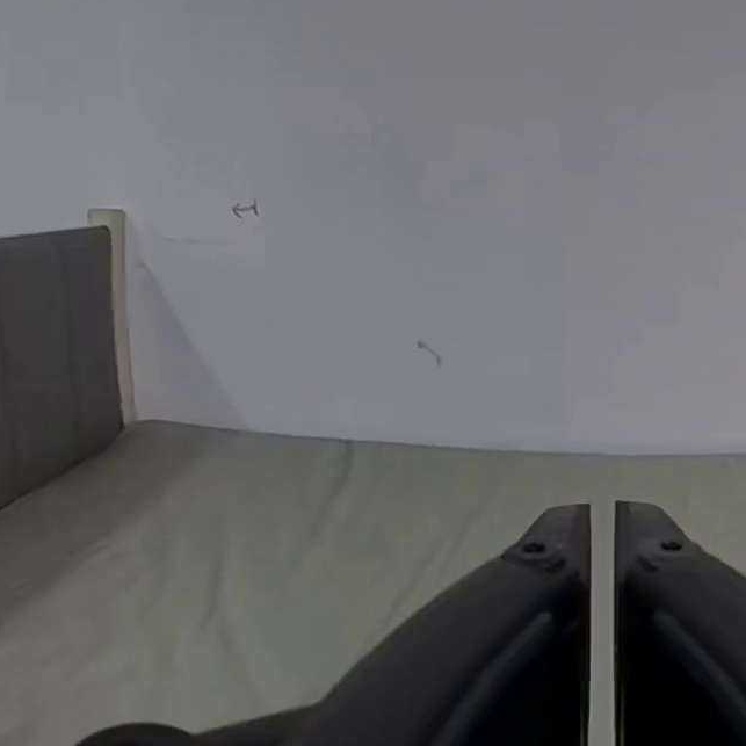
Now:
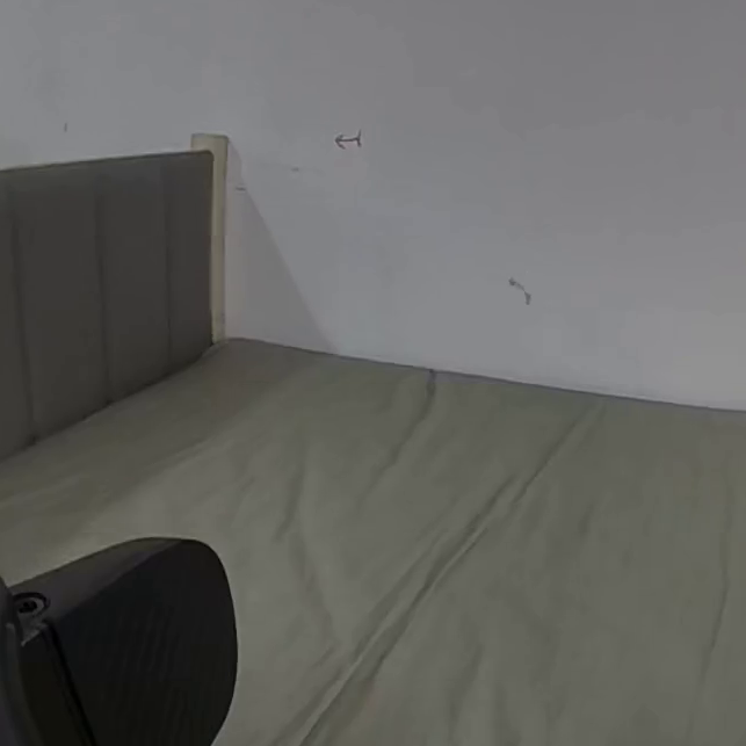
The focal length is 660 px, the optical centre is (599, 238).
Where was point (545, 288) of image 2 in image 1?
[455, 348]
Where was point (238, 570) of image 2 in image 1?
[165, 661]
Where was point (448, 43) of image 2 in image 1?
[341, 105]
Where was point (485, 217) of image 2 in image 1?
[388, 280]
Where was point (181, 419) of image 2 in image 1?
[95, 506]
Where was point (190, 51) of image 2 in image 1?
[84, 124]
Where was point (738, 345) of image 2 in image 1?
[655, 389]
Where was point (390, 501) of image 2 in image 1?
[313, 578]
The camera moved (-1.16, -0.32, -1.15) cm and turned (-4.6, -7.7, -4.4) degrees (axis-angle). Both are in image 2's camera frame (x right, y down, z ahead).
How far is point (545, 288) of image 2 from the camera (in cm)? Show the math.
In image 1: (455, 348)
Lens distortion: small
Corrected for the turn = (455, 348) rotated by (4.6, 7.7, 4.4) degrees = (541, 285)
Shift in x = 541 - 545 = -4 px, too small to triangulate
Estimated depth ~ 113.3 cm
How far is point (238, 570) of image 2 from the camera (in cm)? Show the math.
In image 1: (165, 661)
Lens distortion: too large to triangulate
Estimated depth ~ 53.5 cm
